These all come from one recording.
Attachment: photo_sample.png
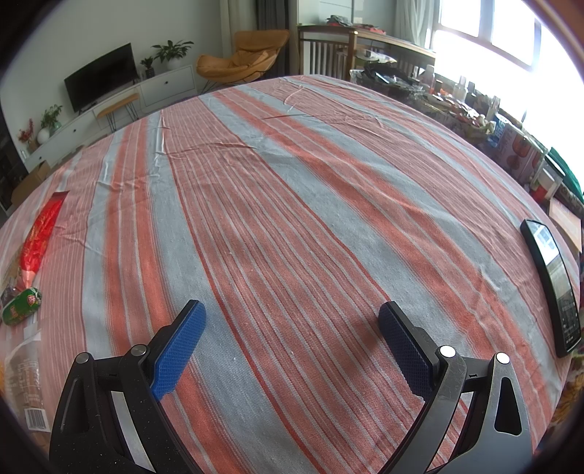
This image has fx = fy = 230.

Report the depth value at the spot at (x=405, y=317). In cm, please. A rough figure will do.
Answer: Relative to the camera, the spot at (x=405, y=317) sits at a depth of 9 centimetres.
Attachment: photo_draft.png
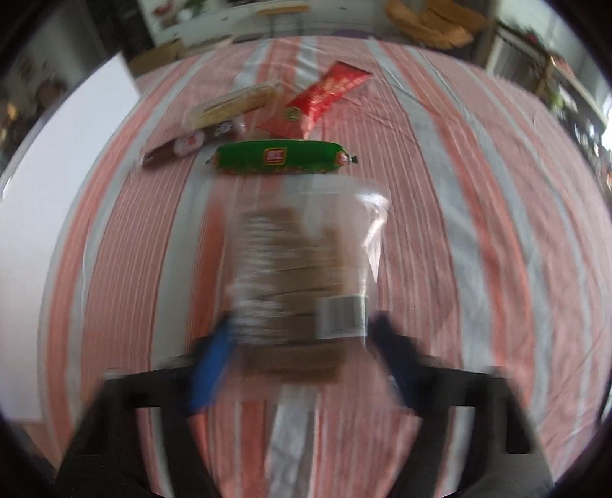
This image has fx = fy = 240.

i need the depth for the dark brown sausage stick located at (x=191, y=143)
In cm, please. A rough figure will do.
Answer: By my estimate, the dark brown sausage stick located at (x=191, y=143) is 16 centimetres from the camera.
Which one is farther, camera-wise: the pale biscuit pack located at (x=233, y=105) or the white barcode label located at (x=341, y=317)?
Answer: Of the pale biscuit pack located at (x=233, y=105) and the white barcode label located at (x=341, y=317), the camera is farther from the pale biscuit pack.
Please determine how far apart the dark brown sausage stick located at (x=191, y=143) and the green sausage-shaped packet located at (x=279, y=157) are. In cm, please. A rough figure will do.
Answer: In the real scene, the dark brown sausage stick located at (x=191, y=143) and the green sausage-shaped packet located at (x=279, y=157) are separated by 8 centimetres, point to point.
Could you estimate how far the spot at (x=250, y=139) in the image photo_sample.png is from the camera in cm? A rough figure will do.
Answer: The image puts the spot at (x=250, y=139) in the image photo_sample.png at a depth of 23 centimetres.
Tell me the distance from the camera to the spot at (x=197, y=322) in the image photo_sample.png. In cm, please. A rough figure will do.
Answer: Along the camera's viewing axis, the spot at (x=197, y=322) in the image photo_sample.png is 10 centimetres out.
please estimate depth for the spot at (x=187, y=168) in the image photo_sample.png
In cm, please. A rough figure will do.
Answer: The range from the camera to the spot at (x=187, y=168) in the image photo_sample.png is 20 centimetres.
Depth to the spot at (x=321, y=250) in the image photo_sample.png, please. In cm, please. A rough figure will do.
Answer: Seen from the camera, the spot at (x=321, y=250) in the image photo_sample.png lies at a depth of 14 centimetres.
